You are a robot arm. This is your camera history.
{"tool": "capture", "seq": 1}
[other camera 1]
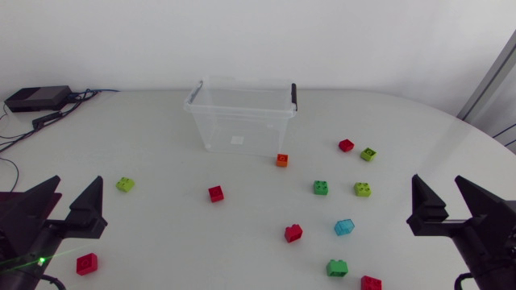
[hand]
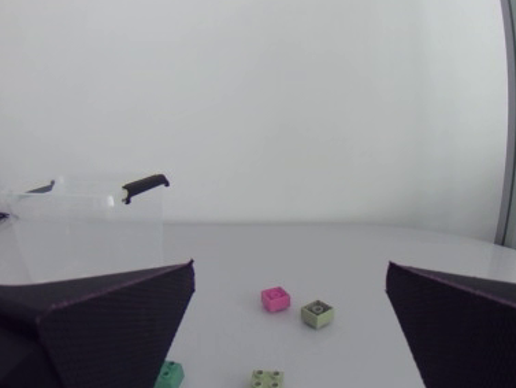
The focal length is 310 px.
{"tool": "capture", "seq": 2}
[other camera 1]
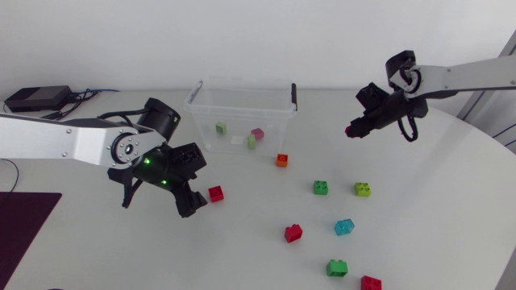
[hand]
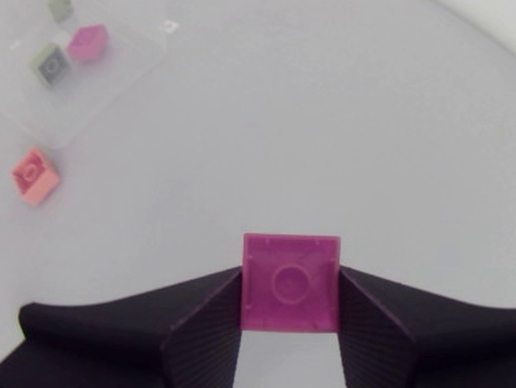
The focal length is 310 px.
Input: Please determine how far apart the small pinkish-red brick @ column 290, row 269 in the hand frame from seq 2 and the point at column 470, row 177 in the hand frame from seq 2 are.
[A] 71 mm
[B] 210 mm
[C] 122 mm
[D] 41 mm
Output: B
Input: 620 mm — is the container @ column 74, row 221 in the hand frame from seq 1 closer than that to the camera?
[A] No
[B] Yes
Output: B
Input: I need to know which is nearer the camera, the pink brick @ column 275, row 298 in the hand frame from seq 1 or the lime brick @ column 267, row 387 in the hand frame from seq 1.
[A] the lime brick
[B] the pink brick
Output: A
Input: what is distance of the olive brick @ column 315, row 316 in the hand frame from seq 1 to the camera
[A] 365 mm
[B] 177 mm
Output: A
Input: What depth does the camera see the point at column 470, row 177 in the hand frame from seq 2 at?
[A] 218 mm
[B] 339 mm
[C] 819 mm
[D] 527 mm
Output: A
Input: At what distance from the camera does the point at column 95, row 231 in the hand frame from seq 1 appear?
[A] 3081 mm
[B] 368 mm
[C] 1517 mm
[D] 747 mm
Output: B
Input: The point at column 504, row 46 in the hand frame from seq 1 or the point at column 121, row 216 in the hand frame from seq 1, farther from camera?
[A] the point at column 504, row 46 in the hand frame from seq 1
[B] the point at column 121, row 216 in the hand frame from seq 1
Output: A
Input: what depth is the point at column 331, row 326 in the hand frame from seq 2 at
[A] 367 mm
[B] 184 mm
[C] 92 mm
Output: C
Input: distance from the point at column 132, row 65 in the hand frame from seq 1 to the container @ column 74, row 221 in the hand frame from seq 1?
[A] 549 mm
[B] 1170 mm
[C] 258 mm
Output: A
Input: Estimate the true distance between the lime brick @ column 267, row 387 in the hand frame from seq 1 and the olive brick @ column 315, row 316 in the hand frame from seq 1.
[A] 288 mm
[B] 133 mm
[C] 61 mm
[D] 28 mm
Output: B
